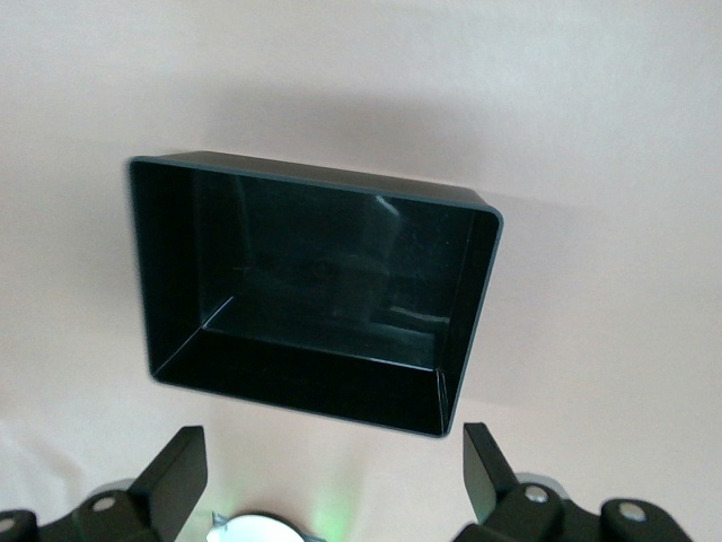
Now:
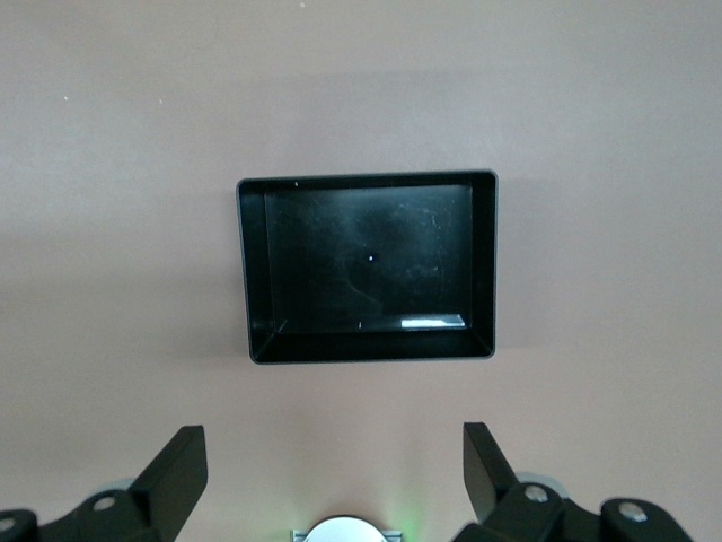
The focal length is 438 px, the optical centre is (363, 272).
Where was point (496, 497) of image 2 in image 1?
on the gripper
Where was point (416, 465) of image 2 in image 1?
[348, 489]
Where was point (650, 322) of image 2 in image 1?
[669, 415]
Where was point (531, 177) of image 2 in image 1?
[566, 205]
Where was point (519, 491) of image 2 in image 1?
on the gripper
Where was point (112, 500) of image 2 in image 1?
on the gripper
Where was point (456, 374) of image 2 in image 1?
hidden
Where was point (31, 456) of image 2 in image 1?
out of view
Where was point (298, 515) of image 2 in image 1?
[218, 500]
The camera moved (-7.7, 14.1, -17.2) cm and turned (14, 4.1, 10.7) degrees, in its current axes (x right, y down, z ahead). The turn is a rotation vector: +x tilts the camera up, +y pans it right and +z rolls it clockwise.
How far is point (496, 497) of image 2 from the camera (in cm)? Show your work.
Same point in image 1: it moves with the camera, so can't triangulate
Estimated depth ≈ 11.3 cm
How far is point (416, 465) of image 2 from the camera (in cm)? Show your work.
Same point in image 1: (348, 489)
Lens distortion: small
With the camera's turn undone = (348, 489) rotated by (-14, -4.1, -10.7) degrees = (370, 646)
Shift in y = 646 − 465 = 181 px
Pixels from centre = 646 − 272 = 374 px
Depth = (focal length × move down − pixels from centre × move ahead) ÷ shift = (438 × 14.1 − 374 × (-17.2)) ÷ 181 = (6175.8 − (-6432.8)) ÷ 181 = 12608.6 ÷ 181 = 69.7 cm
